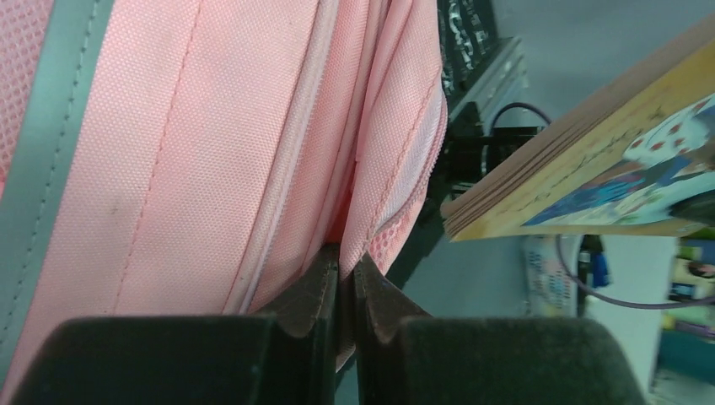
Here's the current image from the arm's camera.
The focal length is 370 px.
### Which is the far one, the point at [280, 296] or the point at [304, 107]?
the point at [304, 107]

### What distance separates the point at [383, 36] from the camera?
roughly 0.153 m

### Depth to the point at [695, 64], please.
roughly 0.108 m

### What distance is the point at [79, 308] from the camera at?
roughly 0.120 m

### Camera-to-point at [383, 105] range?
roughly 0.140 m

### Say the depth of the point at [150, 32].
roughly 0.122 m

